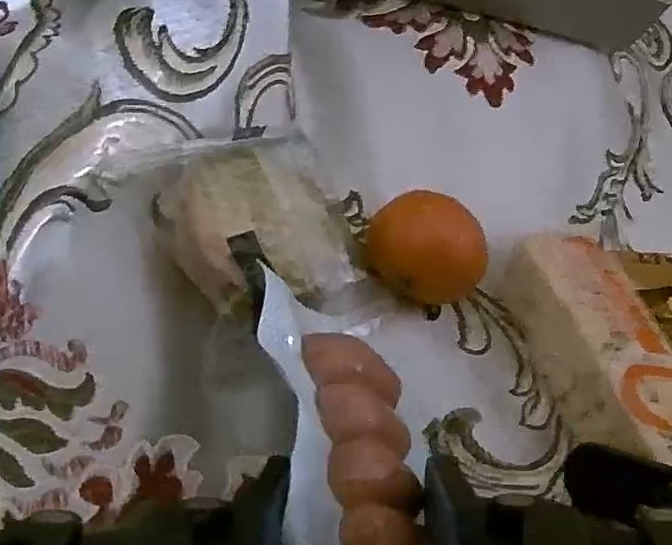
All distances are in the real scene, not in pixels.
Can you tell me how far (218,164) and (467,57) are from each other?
0.116 meters

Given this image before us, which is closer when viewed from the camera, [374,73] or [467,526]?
[467,526]

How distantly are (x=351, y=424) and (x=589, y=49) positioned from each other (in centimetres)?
21.9

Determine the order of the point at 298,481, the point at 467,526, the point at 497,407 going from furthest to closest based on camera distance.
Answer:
the point at 497,407, the point at 298,481, the point at 467,526

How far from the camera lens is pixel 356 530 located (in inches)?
5.23

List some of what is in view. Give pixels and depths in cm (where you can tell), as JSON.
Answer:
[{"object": "floral satin cloth", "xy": [448, 103], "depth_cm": 24.9}, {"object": "clear-wrapped pale cake", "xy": [252, 227]}, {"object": "small round orange fruit", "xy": [428, 247], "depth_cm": 20.8}]

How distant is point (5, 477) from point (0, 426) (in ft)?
0.041

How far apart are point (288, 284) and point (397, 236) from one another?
43 mm

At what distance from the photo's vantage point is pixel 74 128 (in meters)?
0.181

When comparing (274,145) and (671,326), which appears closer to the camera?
(274,145)

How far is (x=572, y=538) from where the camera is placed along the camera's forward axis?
87mm

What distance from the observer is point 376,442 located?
0.148m

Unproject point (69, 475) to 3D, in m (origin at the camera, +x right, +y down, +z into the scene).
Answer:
(-0.062, 0.047, 0.149)

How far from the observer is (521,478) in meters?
0.183

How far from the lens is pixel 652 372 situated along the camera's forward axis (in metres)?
0.187

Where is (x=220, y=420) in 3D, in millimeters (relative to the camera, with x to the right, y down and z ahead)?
(-30, 38, 173)

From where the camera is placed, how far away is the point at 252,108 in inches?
8.55

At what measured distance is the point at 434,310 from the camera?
218mm
